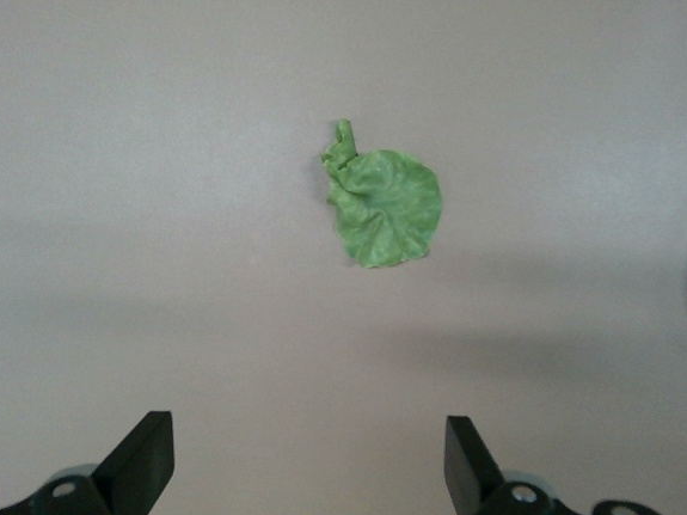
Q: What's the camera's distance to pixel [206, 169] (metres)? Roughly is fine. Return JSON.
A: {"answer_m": 0.45}
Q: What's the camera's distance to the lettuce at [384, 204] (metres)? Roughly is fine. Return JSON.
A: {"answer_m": 0.43}
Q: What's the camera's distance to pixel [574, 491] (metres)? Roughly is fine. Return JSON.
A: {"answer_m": 0.46}
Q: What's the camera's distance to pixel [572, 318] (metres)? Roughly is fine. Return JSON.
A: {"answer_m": 0.44}
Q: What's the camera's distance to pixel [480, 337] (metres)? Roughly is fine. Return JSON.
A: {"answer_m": 0.45}
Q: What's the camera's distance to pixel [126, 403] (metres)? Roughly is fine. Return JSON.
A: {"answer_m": 0.48}
